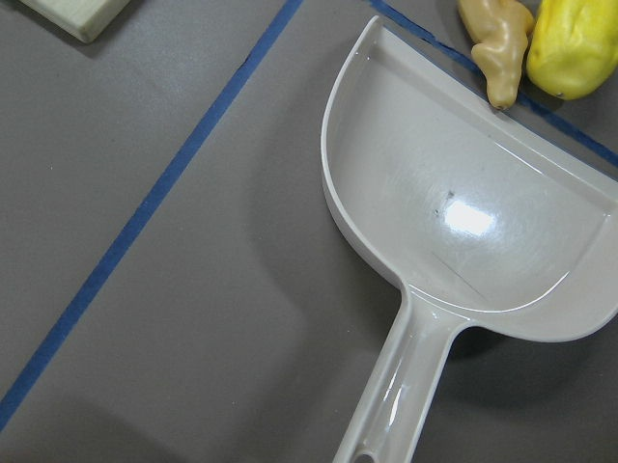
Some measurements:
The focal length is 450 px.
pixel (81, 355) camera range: 0.258 m
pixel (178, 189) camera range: 0.284 m
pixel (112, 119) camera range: 0.285 m
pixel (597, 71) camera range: 0.308 m
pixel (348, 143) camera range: 0.306 m
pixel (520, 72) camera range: 0.316 m
